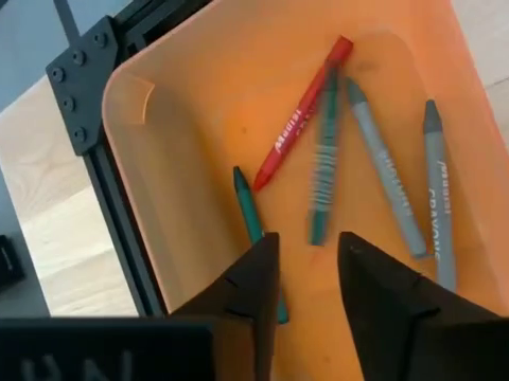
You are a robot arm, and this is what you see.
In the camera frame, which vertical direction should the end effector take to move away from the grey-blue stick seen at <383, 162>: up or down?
Down.
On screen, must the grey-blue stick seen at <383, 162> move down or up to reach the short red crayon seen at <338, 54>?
Up.
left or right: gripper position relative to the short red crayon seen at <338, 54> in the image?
Left.
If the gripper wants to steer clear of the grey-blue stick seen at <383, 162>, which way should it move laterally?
Left.
